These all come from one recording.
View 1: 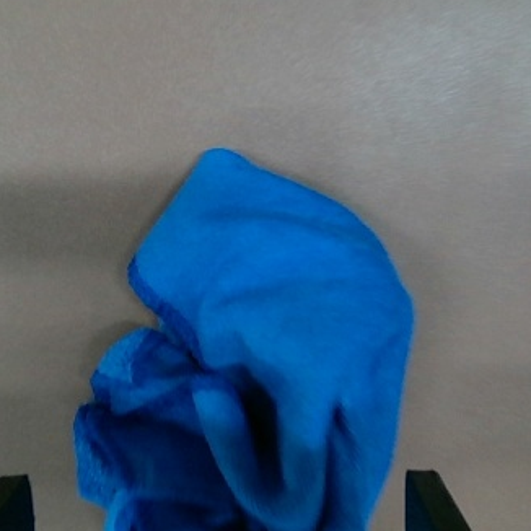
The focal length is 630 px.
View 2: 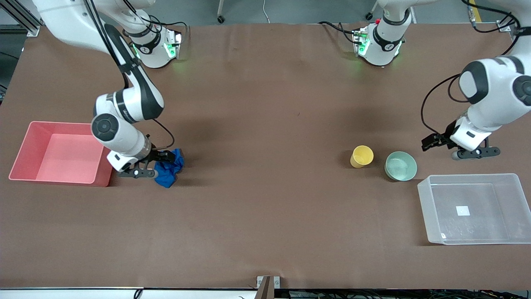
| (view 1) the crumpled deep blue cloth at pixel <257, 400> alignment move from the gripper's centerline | right by 1.0 cm; up by 1.9 cm |
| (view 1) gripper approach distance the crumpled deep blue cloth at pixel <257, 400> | 1.0 cm |
